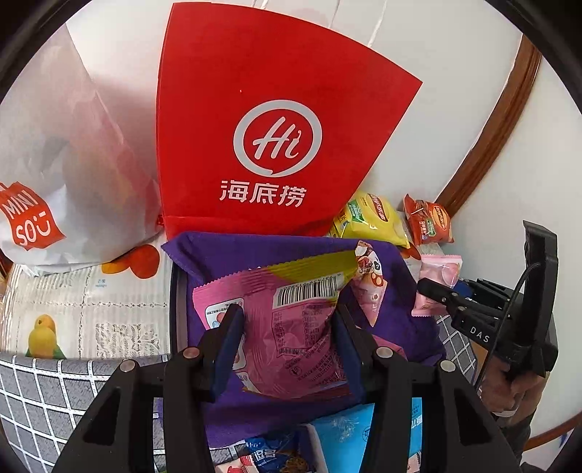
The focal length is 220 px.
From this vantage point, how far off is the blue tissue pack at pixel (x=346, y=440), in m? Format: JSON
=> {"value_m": 0.13}
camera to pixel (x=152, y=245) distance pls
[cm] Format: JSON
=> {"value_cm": 26}
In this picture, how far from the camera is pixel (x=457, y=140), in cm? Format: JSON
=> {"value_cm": 39}
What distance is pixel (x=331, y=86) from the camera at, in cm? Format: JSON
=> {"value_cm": 15}
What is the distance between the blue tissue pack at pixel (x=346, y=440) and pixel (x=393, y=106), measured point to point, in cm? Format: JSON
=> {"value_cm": 31}
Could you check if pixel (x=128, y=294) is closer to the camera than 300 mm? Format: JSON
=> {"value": true}
